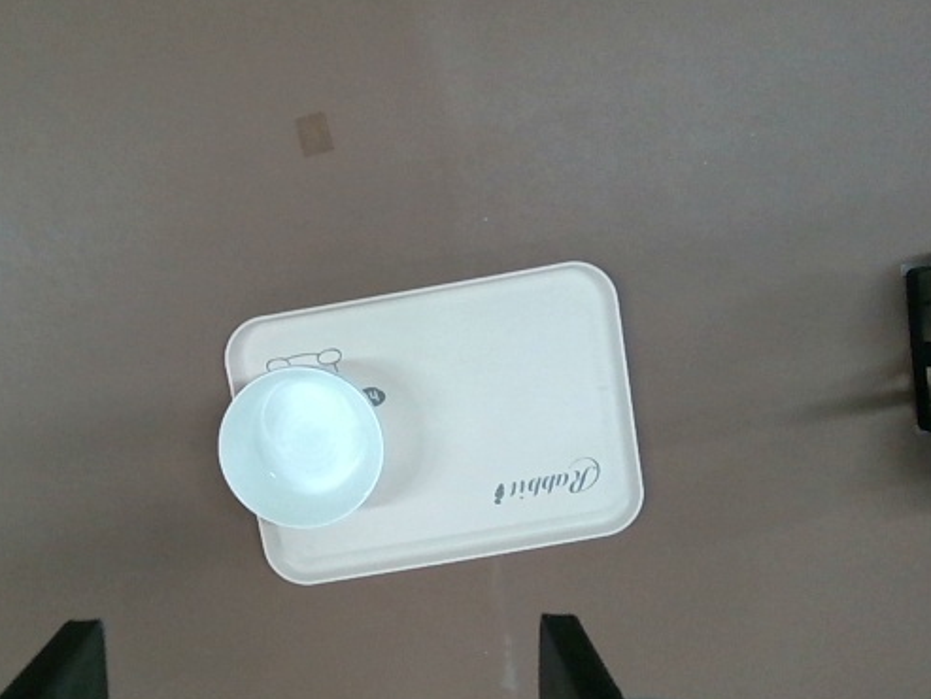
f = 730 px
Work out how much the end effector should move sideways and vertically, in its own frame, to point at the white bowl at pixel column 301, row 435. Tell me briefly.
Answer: Move the gripper 4.5 cm left and 3.6 cm down.
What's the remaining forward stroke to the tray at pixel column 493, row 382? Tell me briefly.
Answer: 41.1 cm along the approach axis.
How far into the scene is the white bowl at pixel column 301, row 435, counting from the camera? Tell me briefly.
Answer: Roughly 56.8 cm from the viewpoint.
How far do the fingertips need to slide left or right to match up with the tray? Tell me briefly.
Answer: My estimate is 10.5 cm right.
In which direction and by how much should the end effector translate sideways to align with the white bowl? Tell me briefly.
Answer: From here, 4.5 cm left.
